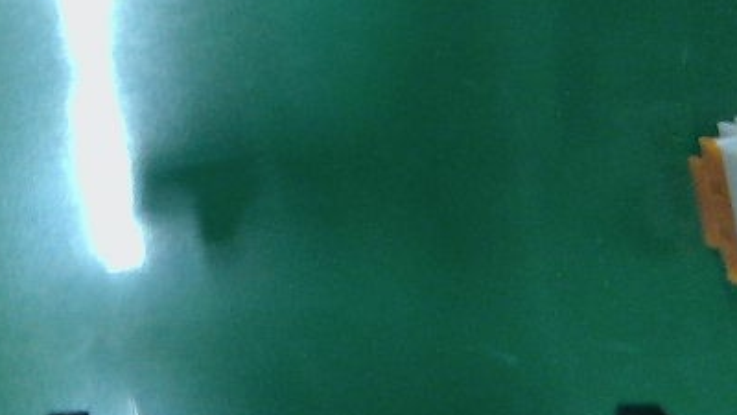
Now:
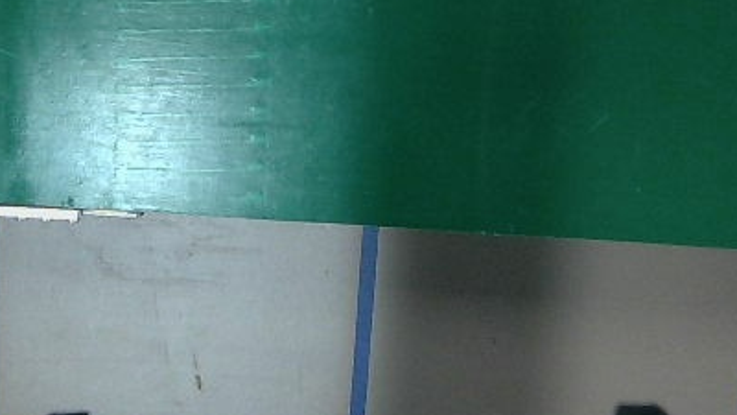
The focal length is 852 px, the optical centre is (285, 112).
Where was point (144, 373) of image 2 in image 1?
out of view
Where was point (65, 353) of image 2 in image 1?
out of view
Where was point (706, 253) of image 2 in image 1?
out of view
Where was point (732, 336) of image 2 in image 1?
out of view
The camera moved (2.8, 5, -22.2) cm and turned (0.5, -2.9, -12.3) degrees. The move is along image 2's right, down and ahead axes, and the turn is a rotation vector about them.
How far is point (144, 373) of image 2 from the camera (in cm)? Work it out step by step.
In image 1: out of view, so can't triangulate
Estimated depth ≈ 54.7 cm
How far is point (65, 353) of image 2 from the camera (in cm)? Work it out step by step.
In image 1: out of view, so can't triangulate
Estimated depth ≈ 54.8 cm
